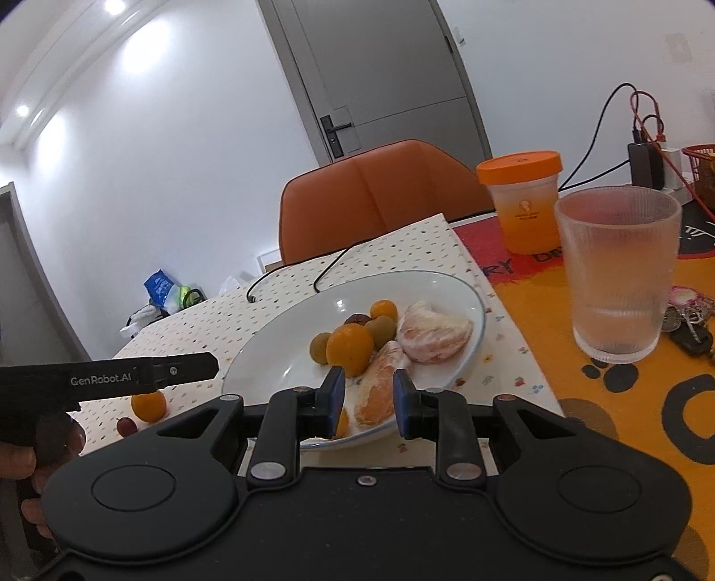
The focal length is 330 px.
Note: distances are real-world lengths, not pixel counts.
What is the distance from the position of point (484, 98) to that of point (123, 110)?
2.176 m

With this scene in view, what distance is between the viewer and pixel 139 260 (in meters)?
1.919

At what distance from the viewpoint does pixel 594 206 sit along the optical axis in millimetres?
191

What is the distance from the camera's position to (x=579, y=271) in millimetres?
175

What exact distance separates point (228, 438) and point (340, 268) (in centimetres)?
44.5

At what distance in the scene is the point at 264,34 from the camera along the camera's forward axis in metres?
1.341

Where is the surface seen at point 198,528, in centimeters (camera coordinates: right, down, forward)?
(-2.6, 3.6, 3.7)

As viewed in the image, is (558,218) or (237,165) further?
(237,165)

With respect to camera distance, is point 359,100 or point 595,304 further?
point 359,100

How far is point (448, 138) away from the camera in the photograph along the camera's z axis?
158.3 cm

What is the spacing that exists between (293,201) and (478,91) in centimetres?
130.3

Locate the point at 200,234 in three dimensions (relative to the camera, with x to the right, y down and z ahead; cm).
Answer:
(-102.3, -38.1, 184.6)

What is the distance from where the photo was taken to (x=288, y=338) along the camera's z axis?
313 millimetres

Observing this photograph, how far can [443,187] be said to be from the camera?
0.722 m

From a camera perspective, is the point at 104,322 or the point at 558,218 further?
the point at 104,322

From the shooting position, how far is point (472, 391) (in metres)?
0.205

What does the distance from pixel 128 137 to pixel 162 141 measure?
0.303 metres

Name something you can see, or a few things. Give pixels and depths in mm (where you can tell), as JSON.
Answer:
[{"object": "ribbed glass", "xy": [618, 272]}, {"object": "red grape", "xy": [127, 426], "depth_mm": 272}, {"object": "plate", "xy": [277, 357], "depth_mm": 296}, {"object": "peeled segment", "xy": [380, 395], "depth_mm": 204}, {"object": "orange-lidded cup", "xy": [523, 206], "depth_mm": 330}, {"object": "orange", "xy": [350, 349], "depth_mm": 254}]
